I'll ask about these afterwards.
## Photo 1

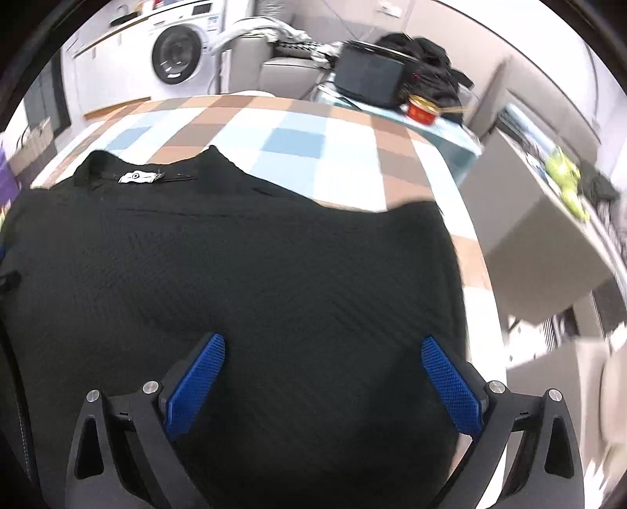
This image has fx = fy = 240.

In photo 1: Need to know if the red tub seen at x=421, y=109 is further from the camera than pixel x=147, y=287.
yes
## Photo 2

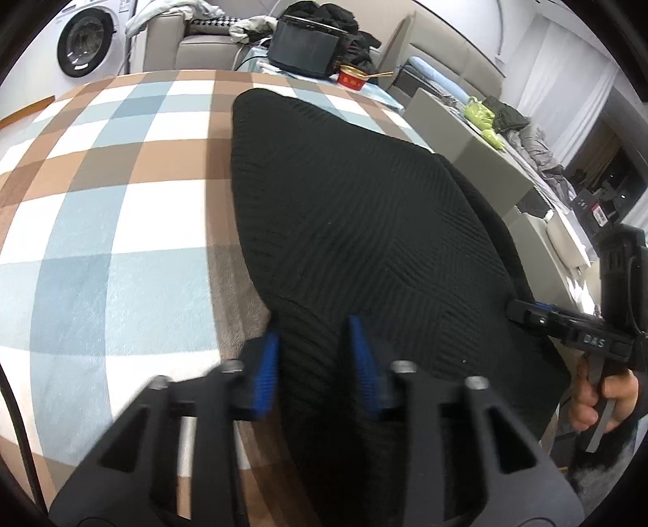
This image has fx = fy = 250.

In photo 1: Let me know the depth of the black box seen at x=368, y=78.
63.3 centimeters
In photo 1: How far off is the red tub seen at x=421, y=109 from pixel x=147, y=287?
93.0 centimeters
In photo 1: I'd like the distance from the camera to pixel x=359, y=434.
10.4 centimeters
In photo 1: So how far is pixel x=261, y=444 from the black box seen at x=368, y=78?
95.8 centimeters
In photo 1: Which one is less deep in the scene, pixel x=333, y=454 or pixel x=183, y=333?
pixel x=333, y=454
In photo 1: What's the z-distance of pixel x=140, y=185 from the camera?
18.3 centimeters
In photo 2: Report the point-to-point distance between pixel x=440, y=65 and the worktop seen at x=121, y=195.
322.6 centimeters
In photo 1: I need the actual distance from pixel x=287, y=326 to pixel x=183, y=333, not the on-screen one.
6.3 centimeters
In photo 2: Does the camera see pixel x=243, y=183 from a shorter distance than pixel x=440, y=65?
yes
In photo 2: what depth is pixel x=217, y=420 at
5.3 centimeters
